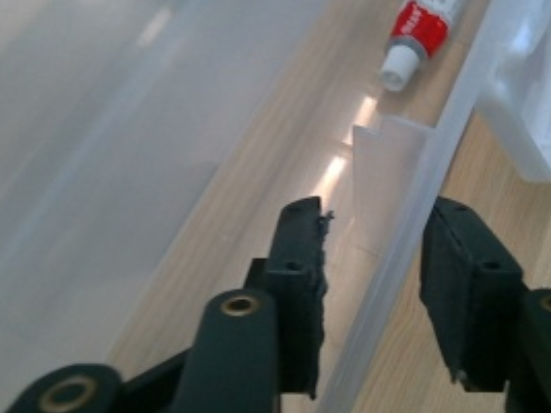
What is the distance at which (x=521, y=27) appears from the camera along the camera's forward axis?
0.104 metres

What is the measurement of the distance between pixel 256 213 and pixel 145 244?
5.1 cm

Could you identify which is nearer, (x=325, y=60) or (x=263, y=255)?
(x=263, y=255)

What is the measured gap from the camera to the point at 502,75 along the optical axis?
103 millimetres

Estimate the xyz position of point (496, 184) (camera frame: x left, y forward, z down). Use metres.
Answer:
(-0.097, 0.188, -0.010)

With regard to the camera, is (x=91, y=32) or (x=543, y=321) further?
(x=91, y=32)

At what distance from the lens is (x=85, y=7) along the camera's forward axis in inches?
10.51

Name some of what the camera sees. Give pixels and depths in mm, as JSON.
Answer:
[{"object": "white latch", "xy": [549, 85], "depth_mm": 136}]

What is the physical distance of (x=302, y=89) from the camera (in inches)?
8.75

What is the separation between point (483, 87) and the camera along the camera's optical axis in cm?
9.4

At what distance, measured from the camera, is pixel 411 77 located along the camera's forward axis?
21.5 cm

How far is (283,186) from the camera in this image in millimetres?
204

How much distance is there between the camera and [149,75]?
0.243 metres

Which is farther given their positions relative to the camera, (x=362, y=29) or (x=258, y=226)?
(x=362, y=29)

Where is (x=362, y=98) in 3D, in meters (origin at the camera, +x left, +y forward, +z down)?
(-0.042, 0.215, -0.053)

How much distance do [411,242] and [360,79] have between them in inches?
5.95

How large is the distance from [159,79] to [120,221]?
79 millimetres
